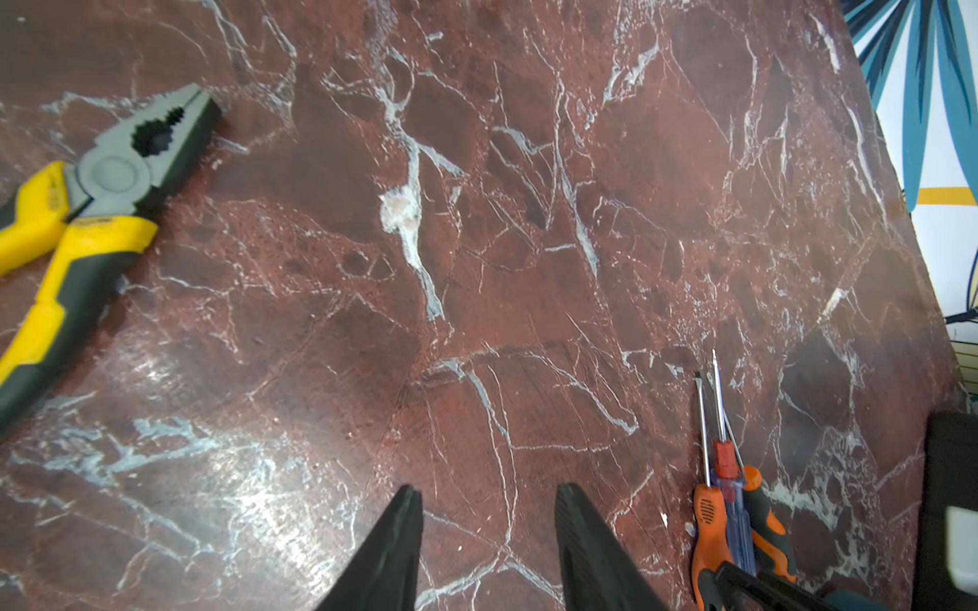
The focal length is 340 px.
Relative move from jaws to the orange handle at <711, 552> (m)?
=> 0.147 m right; 0.150 m down; 0.069 m forward
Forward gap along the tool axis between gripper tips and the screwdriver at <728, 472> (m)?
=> 0.097 m
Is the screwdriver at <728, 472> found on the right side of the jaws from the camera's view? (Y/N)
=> Y
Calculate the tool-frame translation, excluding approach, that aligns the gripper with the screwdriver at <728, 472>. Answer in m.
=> 0.164 m right; 0.113 m down
